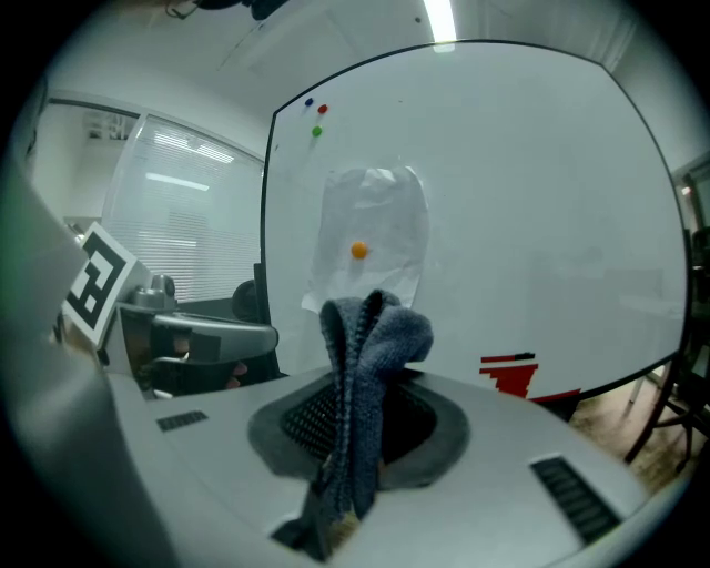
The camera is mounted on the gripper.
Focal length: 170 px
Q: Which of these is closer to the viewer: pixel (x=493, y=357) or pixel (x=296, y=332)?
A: pixel (x=493, y=357)
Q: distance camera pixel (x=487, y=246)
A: around 21.2cm
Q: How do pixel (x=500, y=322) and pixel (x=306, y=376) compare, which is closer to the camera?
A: pixel (x=306, y=376)
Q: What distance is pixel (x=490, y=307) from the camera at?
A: around 21.4cm
